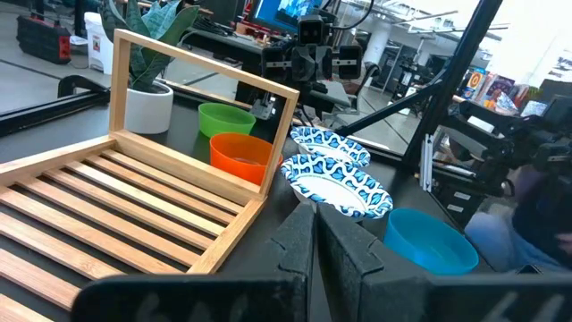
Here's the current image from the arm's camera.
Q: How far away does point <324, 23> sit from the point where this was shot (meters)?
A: about 0.54 m
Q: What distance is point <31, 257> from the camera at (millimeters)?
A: about 242 mm
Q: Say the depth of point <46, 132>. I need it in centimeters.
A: about 41 cm
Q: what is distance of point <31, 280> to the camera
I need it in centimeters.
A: about 22 cm
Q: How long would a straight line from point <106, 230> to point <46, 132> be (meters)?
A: about 0.23 m
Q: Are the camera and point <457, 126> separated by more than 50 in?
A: no
